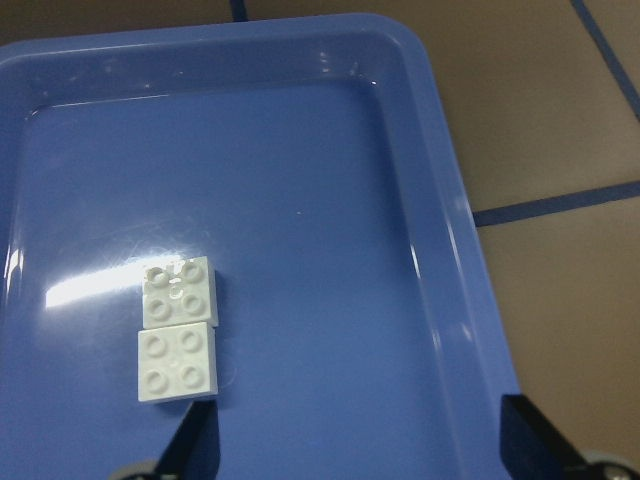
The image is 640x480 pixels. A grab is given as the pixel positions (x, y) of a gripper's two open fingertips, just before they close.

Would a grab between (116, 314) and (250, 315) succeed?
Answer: Yes

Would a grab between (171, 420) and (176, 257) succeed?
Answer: Yes

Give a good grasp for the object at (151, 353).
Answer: [[124, 335], [239, 326]]

